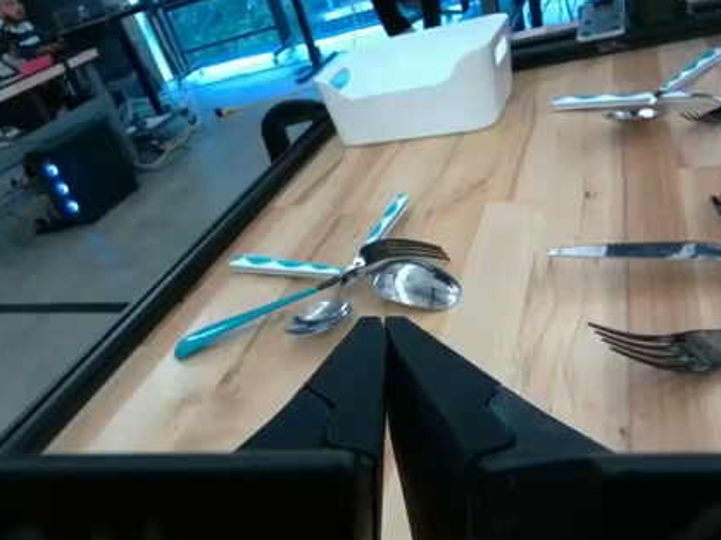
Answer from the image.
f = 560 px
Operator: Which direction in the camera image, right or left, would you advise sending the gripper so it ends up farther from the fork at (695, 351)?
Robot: left
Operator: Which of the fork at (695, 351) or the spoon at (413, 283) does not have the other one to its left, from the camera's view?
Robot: the spoon
